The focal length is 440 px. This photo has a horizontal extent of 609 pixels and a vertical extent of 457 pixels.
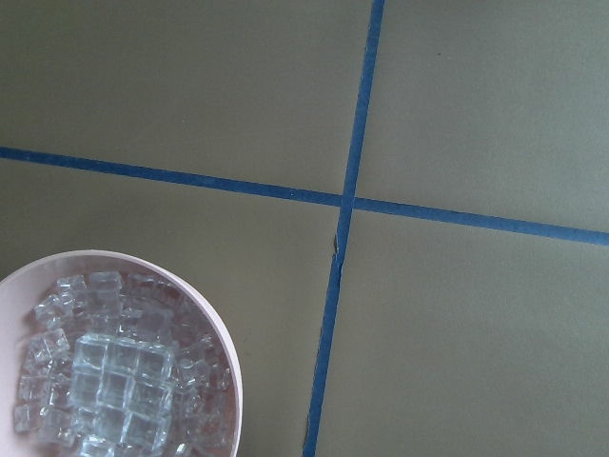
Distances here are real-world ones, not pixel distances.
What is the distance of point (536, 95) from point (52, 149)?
42.2 centimetres

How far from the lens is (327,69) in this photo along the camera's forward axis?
37.9 cm

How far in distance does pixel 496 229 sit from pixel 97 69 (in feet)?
1.230

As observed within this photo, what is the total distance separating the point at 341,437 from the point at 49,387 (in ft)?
0.762

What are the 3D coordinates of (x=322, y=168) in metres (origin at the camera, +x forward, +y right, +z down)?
(0.375, 0.014, -0.050)

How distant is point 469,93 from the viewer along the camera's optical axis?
0.368 meters

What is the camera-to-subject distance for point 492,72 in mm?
368

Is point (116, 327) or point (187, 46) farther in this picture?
point (187, 46)

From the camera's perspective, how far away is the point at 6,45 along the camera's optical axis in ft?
1.325

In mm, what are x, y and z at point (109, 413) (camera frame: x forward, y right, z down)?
(320, -143, 136)

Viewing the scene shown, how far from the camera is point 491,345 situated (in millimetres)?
358

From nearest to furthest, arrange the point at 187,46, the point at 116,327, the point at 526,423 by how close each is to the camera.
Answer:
the point at 116,327 → the point at 526,423 → the point at 187,46

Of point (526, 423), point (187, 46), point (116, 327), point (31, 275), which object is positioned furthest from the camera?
point (187, 46)

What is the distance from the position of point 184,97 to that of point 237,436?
10.93 inches

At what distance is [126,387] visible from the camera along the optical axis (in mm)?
320

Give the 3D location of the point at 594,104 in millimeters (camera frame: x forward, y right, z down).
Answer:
(360, 237, -101)

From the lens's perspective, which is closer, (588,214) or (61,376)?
(61,376)

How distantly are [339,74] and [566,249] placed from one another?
23.7 centimetres

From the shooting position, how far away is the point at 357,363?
1.200ft

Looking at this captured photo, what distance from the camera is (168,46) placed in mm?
391

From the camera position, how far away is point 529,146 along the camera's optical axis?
362mm

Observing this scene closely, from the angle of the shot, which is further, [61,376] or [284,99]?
[284,99]

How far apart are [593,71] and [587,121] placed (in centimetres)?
4.2
